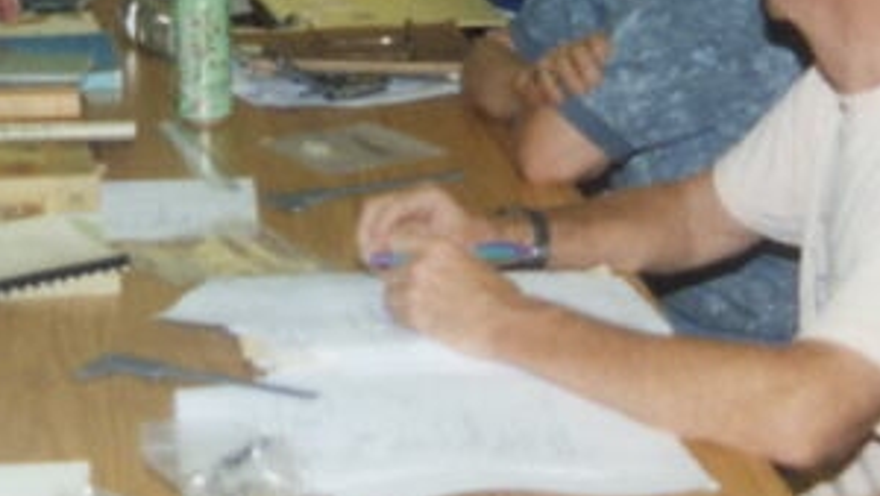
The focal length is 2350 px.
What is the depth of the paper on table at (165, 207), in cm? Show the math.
Opposite edges: (91, 215), (259, 208)
Real size ≈ 16.7 cm
Size in pixels = √((259 - 91)² + (215 - 208)²) = 168 px
Depth = focal length · real size / size in pixels = 2350 · 16.7 / 168 = 233.6 cm
